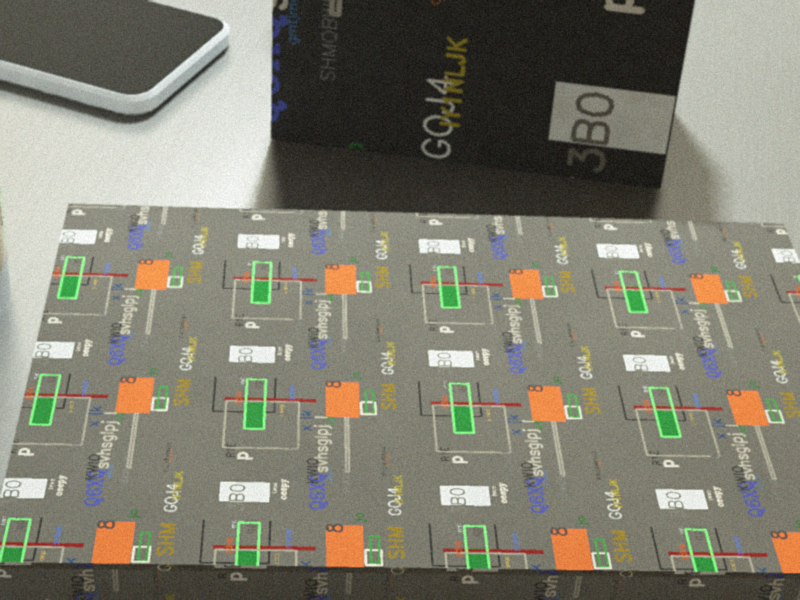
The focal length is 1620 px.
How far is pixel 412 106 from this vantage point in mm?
557

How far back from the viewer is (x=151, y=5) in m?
0.635

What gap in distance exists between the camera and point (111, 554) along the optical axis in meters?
0.381

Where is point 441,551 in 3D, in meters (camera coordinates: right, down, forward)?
(0.010, 0.060, 0.388)

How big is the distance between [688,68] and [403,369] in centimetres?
24.9

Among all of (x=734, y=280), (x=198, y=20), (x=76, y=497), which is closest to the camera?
(x=76, y=497)

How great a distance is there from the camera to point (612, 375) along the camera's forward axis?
0.446 meters

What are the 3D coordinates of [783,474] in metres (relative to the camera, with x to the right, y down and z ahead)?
(0.099, 0.045, 0.417)

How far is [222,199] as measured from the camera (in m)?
0.541

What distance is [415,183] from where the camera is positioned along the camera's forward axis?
556 mm

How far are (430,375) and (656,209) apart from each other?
14.5 centimetres

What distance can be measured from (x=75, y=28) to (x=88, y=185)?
0.324 feet

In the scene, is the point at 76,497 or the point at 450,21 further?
the point at 450,21

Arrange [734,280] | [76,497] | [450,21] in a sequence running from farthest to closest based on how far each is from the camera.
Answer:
[450,21] → [734,280] → [76,497]

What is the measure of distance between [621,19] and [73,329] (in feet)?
0.675

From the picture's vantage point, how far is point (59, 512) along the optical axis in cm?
39.1

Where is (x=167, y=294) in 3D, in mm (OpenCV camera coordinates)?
(-67, -2, 464)

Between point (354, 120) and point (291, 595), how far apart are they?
8.76 inches

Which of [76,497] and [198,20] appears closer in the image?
[76,497]

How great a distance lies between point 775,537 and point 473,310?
0.113 meters

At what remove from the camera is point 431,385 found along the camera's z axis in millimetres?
438

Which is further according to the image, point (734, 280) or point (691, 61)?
point (691, 61)

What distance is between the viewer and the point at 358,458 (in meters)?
0.413
